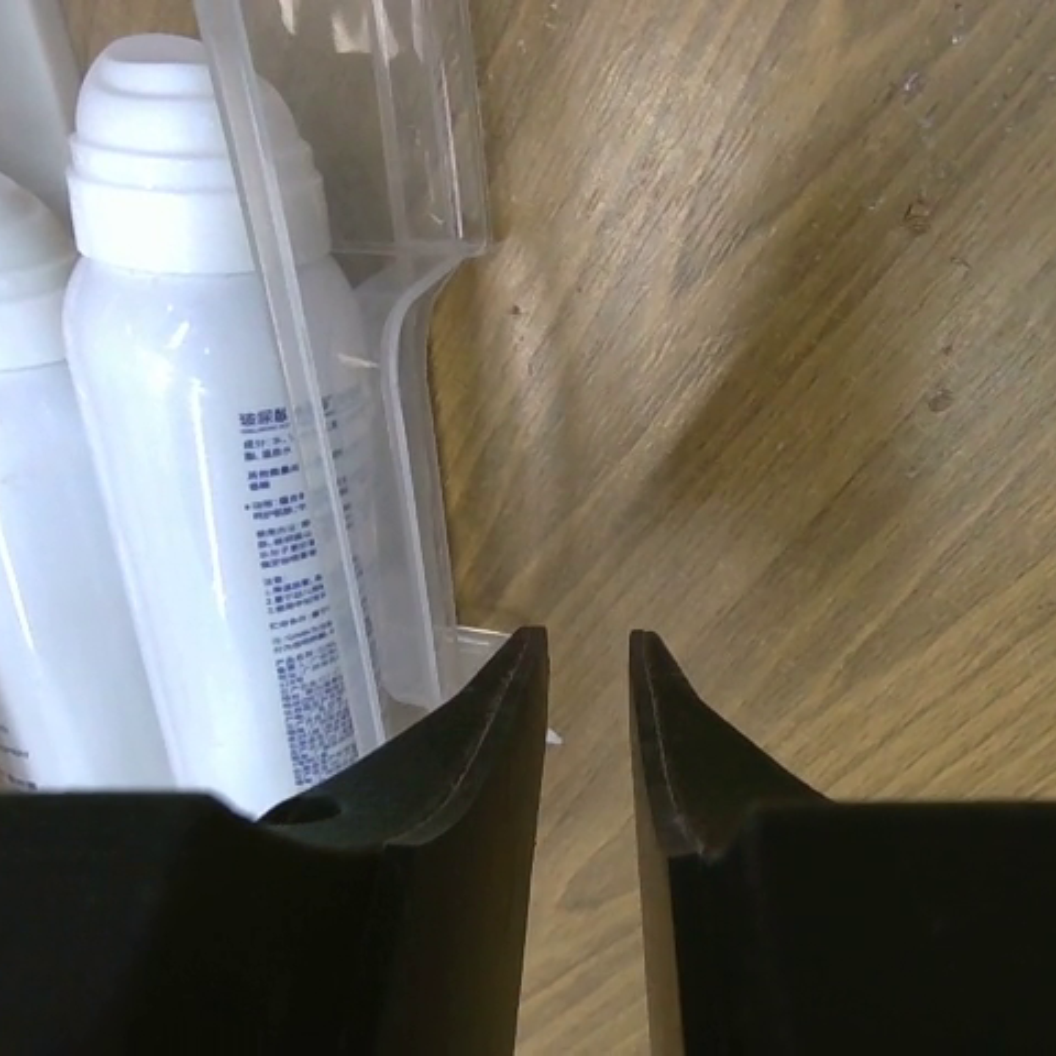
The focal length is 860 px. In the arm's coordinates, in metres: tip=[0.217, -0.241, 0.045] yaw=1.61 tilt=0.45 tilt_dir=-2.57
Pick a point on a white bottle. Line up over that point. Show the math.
White bottle: at (14, 551)
Spot straight below the gripper: (630, 558)
Gap right in the picture ≈ -0.096 m
Gap up in the picture ≈ 0.016 m
Picture right, in the arm's axes = (cos(yaw), sin(yaw)) = (cos(1.61), sin(1.61)) = (-0.039, 0.999)
Picture up, in the arm's axes = (-sin(yaw), cos(yaw)) = (-0.999, -0.039)
Move = gap right · picture right + gap up · picture up = -0.096 · (-0.039, 0.999) + 0.016 · (-0.999, -0.039) = (-0.012, -0.097) m
New position = tip + move = (0.217, -0.241) + (-0.012, -0.097) = (0.205, -0.338) m
Length of the move = √((-0.012)² + (-0.097)²) = 0.098 m
Lined up already (within 0.02 m)? 0.098 ≥ 0.02, so no
